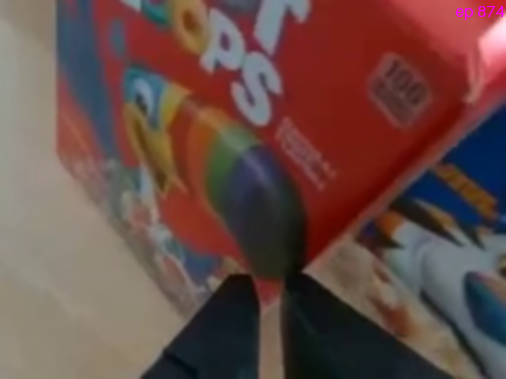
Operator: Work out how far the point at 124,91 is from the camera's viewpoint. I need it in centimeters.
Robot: 12.5
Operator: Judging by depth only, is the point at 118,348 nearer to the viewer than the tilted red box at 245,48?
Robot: Nope
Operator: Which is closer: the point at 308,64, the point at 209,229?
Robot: point at 308,64
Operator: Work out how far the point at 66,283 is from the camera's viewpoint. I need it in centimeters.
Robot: 16.6
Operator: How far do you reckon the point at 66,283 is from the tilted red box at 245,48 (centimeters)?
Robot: 9.9
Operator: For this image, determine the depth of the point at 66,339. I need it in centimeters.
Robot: 16.0
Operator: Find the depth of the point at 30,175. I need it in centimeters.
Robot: 17.6
